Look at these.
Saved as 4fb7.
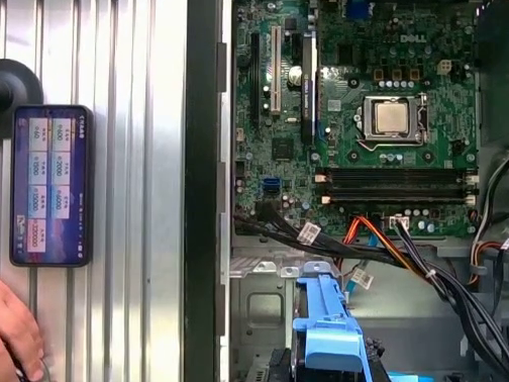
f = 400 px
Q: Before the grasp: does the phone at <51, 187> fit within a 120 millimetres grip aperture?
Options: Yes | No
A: Yes
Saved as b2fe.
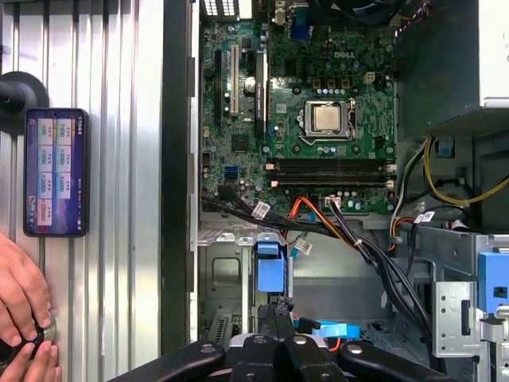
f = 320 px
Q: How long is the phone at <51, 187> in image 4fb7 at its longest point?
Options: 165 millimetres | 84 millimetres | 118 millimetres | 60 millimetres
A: 165 millimetres
